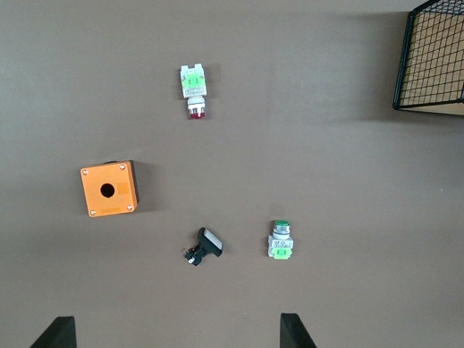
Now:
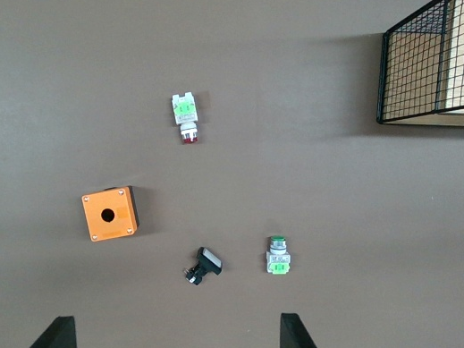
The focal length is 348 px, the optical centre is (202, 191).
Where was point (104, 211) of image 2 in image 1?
[103, 186]
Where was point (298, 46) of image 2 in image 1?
[318, 20]
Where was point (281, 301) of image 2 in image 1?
[280, 286]
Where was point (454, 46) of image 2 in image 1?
out of view
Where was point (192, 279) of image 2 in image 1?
[191, 260]
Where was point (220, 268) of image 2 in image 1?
[221, 250]
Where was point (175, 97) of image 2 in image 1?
[184, 68]
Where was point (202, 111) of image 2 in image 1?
[211, 85]
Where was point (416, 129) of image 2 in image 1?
[432, 117]
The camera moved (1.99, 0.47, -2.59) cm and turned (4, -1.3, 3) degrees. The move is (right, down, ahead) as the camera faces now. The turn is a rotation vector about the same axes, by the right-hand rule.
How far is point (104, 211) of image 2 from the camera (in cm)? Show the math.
Match in image 1: (103, 186)
Lens distortion: small
With the camera's turn undone = (103, 186) rotated by (-4, 1.3, -3) degrees = (112, 215)
Parallax in x = 112 − 104 = 8 px, too small to triangulate
Depth ≈ 56.0 cm
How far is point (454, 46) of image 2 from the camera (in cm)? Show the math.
Match in image 1: out of view, so can't triangulate
Depth ≈ 45.1 cm
